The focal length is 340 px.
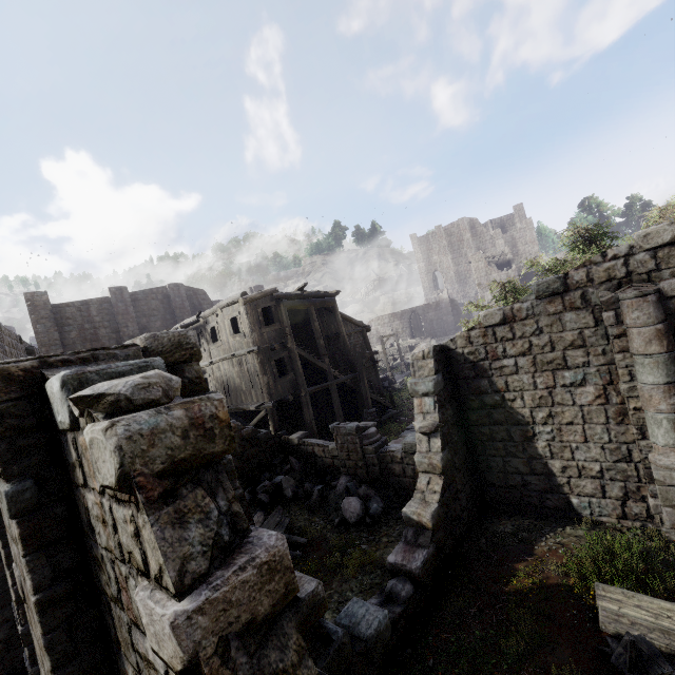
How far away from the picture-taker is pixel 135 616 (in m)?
2.38

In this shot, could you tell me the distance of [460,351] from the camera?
10148mm

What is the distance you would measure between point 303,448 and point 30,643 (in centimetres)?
1053

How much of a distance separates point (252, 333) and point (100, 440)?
15.3m

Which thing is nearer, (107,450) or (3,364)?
(107,450)

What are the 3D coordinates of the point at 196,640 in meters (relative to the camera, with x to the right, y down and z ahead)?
(-0.73, 1.57, 1.75)

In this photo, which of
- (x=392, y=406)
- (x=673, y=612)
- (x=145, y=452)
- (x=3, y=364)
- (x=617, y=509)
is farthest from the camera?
(x=392, y=406)

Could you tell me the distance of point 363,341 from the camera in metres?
27.0

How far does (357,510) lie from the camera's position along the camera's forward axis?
11.3 meters

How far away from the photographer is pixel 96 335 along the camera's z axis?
2597 cm

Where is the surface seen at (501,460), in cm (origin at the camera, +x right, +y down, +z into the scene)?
(479, 359, 987)

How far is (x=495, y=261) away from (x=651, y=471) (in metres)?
54.6

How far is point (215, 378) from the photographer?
19.9m

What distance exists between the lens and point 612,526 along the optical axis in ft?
27.3

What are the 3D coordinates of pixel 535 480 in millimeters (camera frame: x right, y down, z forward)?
(5489, 3966, 9367)

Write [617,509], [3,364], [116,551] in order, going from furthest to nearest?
[617,509] > [3,364] > [116,551]

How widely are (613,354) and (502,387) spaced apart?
2630mm

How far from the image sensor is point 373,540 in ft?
33.0

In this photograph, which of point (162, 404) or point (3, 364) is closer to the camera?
point (162, 404)

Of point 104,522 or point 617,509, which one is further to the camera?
point 617,509

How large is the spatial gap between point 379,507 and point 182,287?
25971 millimetres

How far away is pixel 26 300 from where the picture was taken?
2366 centimetres

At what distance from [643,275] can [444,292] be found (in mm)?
39794
